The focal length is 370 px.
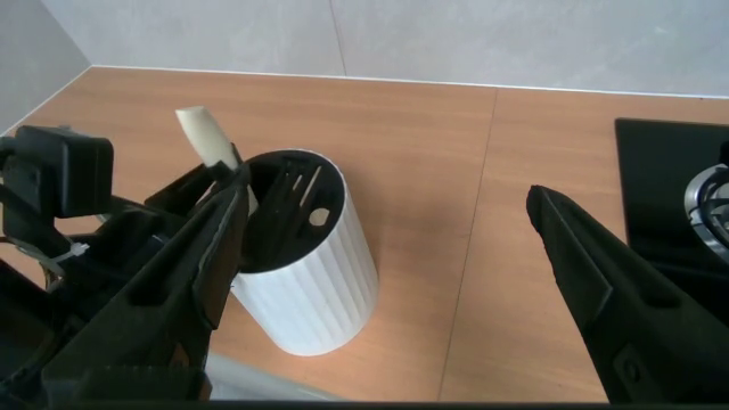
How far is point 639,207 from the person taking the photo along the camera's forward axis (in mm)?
511

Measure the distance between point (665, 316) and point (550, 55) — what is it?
688 millimetres

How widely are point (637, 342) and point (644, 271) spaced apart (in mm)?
17

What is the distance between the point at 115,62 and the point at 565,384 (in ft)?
3.973

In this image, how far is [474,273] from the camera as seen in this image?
0.489m

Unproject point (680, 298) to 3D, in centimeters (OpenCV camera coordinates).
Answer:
(6.7, 2.0, 7.8)

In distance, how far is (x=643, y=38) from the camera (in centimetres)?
58.3

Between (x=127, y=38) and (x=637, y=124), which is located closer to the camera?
(x=637, y=124)

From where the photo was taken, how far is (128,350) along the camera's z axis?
2.60 inches

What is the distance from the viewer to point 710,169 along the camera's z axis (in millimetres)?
503

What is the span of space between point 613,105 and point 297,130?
577 millimetres

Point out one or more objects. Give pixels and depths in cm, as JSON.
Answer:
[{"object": "burner", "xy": [711, 216], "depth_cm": 47.0}, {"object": "holder", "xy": [313, 284], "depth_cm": 34.5}]

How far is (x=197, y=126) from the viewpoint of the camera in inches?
11.50

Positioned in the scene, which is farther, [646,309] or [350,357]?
[350,357]

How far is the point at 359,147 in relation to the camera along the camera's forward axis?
0.684 metres

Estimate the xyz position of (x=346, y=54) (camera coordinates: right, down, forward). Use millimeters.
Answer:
(-34, -306, 761)

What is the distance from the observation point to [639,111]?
63.4cm

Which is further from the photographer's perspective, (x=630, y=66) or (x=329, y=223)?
(x=630, y=66)
